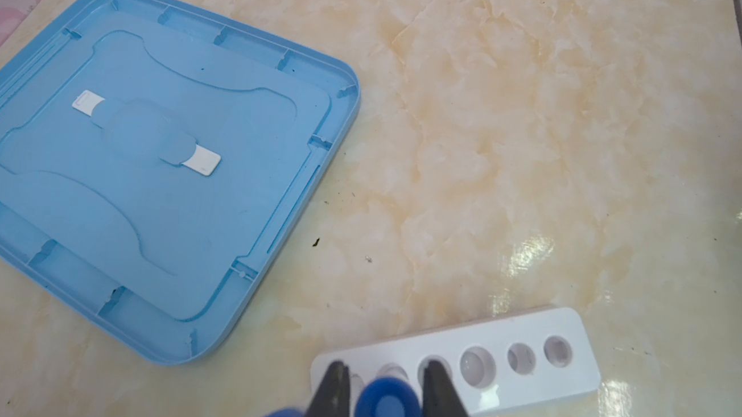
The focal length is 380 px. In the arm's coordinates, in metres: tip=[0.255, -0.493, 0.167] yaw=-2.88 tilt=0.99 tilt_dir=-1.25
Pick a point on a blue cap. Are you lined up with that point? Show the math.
Blue cap: at (387, 410)
Where the gripper would land, going straight down: (378, 384)
Offset right in the image ≈ 0.003 m
Offset up in the image ≈ -0.006 m
Image right, in the arm's axes = (cos(yaw), sin(yaw)) = (cos(-2.88), sin(-2.88)) = (-0.966, -0.259)
Image up, in the arm's axes = (-sin(yaw), cos(yaw)) = (0.259, -0.966)
Move = offset right × image right + offset up × image up = 0.003 × (-0.966, -0.259) + (-0.006) × (0.259, -0.966) = (-0.004, 0.005) m
Target = tip + move = (0.255, -0.493) + (-0.004, 0.005) = (0.251, -0.488) m
Distance to move = √((-0.004)² + 0.005²) = 0.006 m
Lined up (within 0.02 m)? 0.006 < 0.02, so yes
